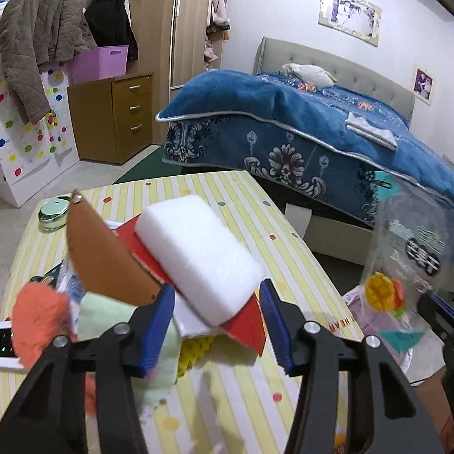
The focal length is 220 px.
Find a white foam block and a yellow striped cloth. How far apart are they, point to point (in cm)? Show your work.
White foam block: at (215, 273), depth ≈ 14.9 cm
Yellow striped cloth: at (227, 405), depth ≈ 14.7 cm
Offset across the image ≈ 12.4 cm
Depth offset = 14.9 - 14.7 = 0.2 cm
Total distance = √(offset across the image² + depth offset²) = √(12.4² + 0.2²) = 12.4 cm
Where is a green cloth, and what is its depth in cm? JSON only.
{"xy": [101, 313], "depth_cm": 13.0}
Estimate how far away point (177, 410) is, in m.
0.14
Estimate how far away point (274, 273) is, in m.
0.26
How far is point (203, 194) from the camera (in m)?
0.37
